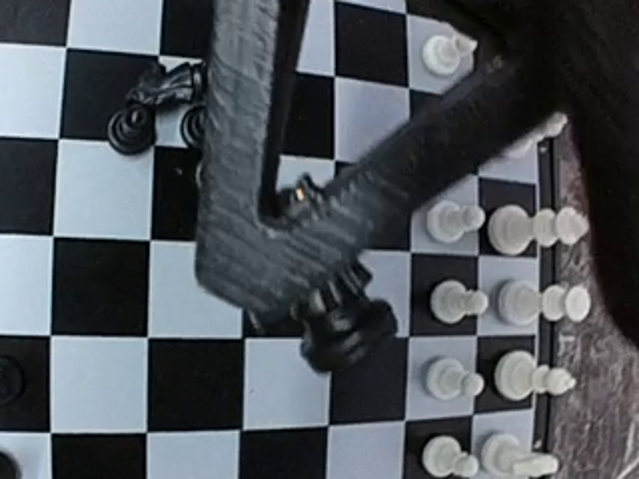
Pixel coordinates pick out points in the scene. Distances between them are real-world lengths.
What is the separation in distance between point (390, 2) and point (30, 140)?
0.15 m

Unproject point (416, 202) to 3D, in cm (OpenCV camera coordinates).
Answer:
(1.4, -0.5, 10.0)

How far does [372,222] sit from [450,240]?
0.530 feet

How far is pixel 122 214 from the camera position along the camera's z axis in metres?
0.21

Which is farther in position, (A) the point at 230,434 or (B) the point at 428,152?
(A) the point at 230,434

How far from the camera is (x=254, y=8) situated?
91 millimetres

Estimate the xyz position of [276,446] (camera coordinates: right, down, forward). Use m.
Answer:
(-0.014, 0.072, 0.230)

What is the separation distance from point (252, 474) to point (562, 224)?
14.0cm

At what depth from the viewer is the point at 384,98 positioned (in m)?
0.26

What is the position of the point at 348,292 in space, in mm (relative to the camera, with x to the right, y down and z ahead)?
(5, 9, 114)

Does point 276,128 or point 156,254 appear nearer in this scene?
point 276,128

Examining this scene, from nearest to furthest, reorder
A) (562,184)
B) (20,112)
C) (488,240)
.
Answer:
(20,112) → (488,240) → (562,184)

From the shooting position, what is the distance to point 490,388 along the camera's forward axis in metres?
0.27

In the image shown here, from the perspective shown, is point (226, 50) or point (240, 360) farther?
point (240, 360)

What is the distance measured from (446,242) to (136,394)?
0.13 meters

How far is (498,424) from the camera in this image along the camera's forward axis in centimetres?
26.7

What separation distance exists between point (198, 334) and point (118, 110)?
3.08 inches

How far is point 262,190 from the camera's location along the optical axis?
0.10m

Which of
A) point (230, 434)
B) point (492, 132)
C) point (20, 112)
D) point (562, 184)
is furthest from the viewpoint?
point (562, 184)

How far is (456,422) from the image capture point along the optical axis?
0.850ft

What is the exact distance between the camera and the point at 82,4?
0.21 m

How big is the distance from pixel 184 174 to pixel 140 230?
2.4 centimetres

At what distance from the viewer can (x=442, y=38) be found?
26.2 cm
